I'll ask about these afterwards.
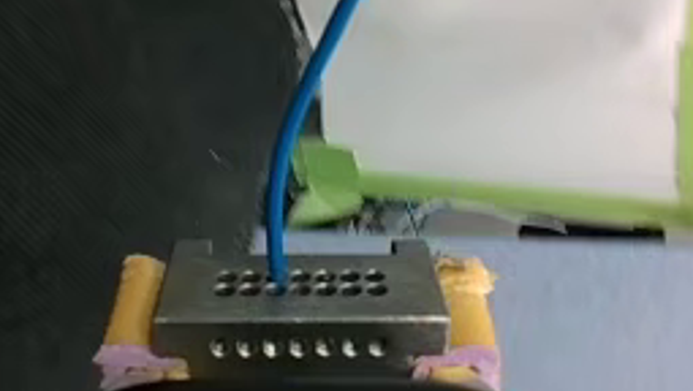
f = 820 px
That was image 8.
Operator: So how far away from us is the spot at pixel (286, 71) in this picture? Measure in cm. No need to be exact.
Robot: 61 cm
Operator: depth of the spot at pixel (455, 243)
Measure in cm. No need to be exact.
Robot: 64 cm
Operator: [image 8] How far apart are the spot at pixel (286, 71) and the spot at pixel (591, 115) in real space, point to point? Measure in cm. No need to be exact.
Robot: 22 cm
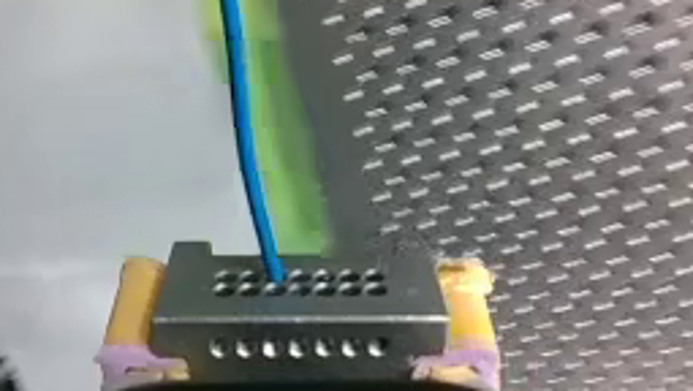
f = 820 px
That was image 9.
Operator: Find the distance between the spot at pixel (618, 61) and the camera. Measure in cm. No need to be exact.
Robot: 36 cm
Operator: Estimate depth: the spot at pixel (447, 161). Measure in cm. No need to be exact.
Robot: 41 cm
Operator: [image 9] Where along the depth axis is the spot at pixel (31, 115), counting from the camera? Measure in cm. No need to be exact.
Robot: 47 cm
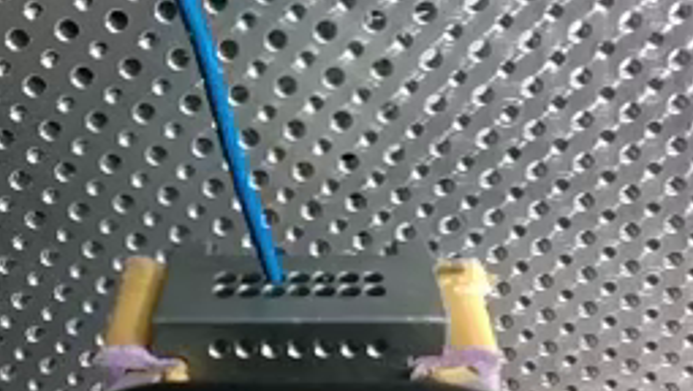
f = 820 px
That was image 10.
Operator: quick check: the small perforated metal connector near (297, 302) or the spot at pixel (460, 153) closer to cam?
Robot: the small perforated metal connector near (297, 302)
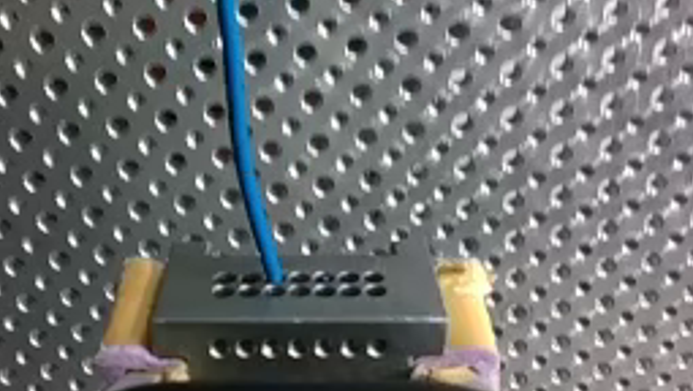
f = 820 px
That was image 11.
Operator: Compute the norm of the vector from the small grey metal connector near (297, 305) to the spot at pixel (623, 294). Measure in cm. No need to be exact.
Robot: 30 cm
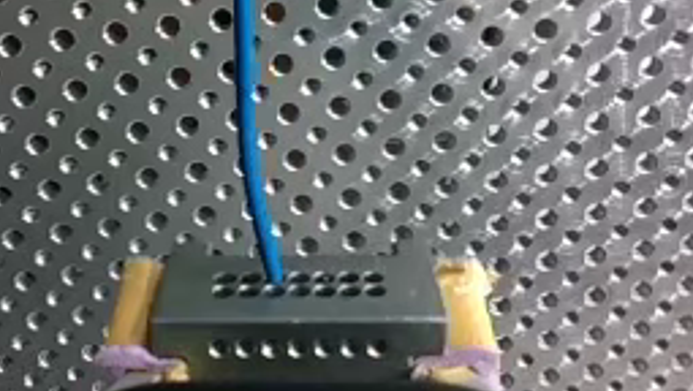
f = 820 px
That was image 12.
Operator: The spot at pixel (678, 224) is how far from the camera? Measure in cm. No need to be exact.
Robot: 35 cm
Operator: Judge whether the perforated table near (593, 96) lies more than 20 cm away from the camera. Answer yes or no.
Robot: yes
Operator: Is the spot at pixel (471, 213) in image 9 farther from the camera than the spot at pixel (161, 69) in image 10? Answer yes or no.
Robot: yes
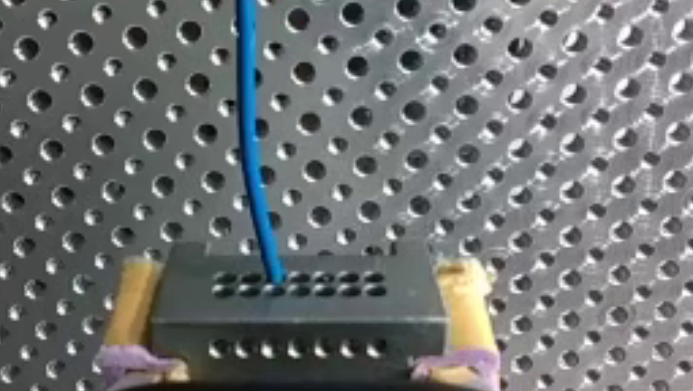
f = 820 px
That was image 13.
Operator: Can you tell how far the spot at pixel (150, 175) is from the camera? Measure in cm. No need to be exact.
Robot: 31 cm
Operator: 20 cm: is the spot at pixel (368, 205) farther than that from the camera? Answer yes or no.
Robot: yes
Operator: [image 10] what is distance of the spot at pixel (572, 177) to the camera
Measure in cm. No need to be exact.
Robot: 37 cm
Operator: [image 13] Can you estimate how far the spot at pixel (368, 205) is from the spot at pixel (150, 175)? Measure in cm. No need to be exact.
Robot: 9 cm
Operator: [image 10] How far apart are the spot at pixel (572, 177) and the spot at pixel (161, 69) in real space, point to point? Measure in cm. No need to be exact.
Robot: 18 cm
